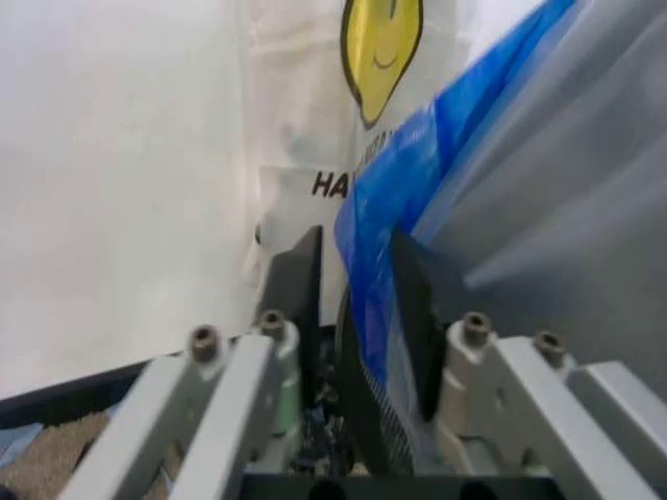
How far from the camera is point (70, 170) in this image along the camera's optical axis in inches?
11.94

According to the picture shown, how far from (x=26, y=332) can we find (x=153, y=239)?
0.144 meters

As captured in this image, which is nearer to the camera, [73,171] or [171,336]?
[73,171]

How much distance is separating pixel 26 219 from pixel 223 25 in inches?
8.84

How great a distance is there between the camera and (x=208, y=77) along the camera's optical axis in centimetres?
31.1

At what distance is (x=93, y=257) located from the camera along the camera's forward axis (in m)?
0.339

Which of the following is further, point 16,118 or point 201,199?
point 201,199

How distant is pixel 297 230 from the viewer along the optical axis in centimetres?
29.9

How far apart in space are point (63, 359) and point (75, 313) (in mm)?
53

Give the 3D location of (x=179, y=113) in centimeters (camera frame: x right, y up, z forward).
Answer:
(-14.3, 9.7, 31.6)

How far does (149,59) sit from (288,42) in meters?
0.124

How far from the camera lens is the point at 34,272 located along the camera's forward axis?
12.79 inches

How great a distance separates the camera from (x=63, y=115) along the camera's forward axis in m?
0.285

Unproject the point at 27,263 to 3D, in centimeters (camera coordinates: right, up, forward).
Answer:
(-29.1, -0.9, 32.0)

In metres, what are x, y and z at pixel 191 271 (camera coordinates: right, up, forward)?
(-0.162, -0.018, 0.390)

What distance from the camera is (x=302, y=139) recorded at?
0.281 meters

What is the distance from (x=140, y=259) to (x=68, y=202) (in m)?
0.074

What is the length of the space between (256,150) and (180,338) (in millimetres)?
228

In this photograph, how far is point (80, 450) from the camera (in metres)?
0.390

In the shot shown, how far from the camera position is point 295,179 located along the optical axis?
288mm
